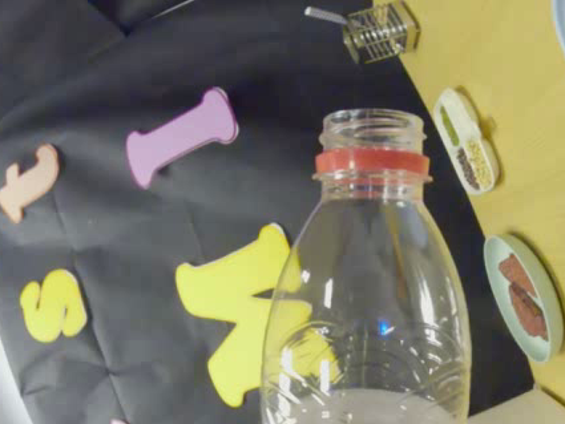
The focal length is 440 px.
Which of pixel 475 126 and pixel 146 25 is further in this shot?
pixel 146 25

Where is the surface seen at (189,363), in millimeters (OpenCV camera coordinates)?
(-217, 373, 898)

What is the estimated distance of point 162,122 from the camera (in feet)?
3.29

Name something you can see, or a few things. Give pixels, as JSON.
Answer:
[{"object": "clear plastic bottle", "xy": [364, 346]}, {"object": "small clear box", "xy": [379, 29]}]

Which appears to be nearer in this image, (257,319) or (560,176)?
(560,176)

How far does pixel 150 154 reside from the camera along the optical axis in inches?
39.27

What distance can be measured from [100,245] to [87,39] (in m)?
0.66

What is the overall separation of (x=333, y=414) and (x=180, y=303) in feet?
2.90

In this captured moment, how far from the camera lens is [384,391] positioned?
92 mm

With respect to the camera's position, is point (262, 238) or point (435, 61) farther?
point (262, 238)

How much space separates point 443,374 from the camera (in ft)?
0.31

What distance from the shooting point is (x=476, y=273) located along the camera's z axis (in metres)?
0.71

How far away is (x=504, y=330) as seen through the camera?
2.220 ft

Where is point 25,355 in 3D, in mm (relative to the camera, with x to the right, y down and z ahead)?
(-802, 442, 1090)

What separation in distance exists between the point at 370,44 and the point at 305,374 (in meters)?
0.68

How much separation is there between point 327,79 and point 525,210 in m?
0.54

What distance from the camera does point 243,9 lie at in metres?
0.98

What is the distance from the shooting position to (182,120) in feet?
3.22
